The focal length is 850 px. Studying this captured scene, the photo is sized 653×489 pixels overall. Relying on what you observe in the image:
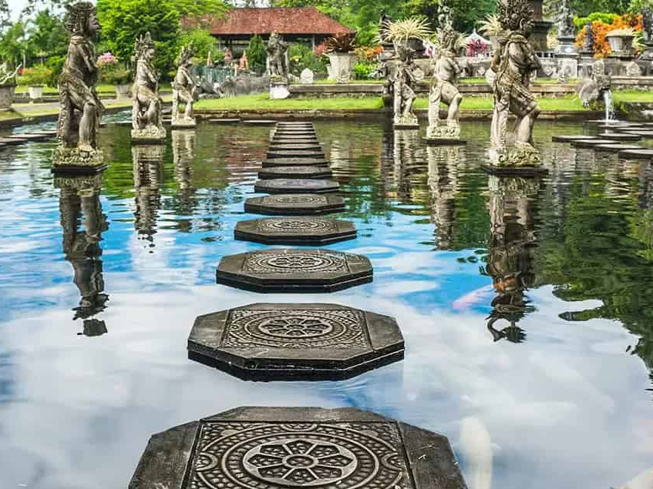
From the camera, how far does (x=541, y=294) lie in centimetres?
641

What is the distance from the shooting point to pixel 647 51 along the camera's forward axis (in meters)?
40.6

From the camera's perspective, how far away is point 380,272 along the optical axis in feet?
23.0

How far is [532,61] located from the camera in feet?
39.5

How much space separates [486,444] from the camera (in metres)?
3.88

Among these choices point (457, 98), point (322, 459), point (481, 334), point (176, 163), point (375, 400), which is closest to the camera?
point (322, 459)

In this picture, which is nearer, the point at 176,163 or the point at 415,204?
the point at 415,204

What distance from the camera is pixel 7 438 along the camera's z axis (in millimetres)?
3906

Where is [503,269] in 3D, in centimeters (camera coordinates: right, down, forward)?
(149, 20, 721)

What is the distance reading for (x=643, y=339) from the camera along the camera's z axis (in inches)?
210

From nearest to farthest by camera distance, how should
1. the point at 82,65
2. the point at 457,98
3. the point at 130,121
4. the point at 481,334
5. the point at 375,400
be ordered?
the point at 375,400
the point at 481,334
the point at 82,65
the point at 457,98
the point at 130,121

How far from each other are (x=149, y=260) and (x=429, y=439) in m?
4.24

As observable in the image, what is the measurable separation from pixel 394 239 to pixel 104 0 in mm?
42304

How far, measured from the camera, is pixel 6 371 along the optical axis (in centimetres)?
473

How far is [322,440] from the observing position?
3.84 meters

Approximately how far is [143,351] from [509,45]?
8.53m

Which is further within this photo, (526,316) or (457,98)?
(457,98)

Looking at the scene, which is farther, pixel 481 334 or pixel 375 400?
pixel 481 334

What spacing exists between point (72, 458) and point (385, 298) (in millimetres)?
3018

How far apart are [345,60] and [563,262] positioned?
33439 millimetres

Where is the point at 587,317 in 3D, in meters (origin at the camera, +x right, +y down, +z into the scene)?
(1.75, 0.49, 5.80)

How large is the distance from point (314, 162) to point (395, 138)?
6634mm

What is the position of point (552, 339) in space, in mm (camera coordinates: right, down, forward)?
(1396, 582, 5343)
